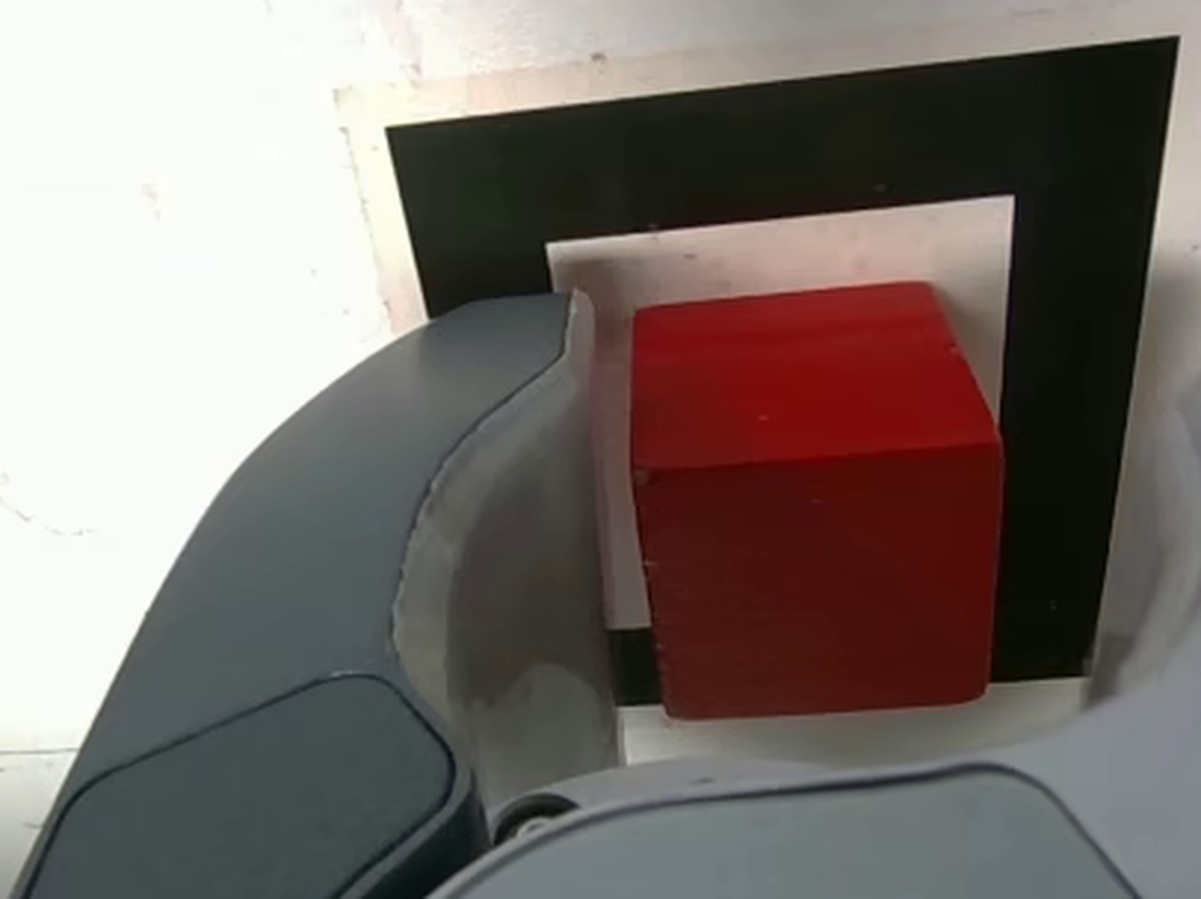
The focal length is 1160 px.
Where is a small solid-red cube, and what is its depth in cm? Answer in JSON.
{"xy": [814, 453], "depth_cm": 12.7}
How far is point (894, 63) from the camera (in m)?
0.14
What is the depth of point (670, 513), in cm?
13.0
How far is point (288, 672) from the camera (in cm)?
7.9
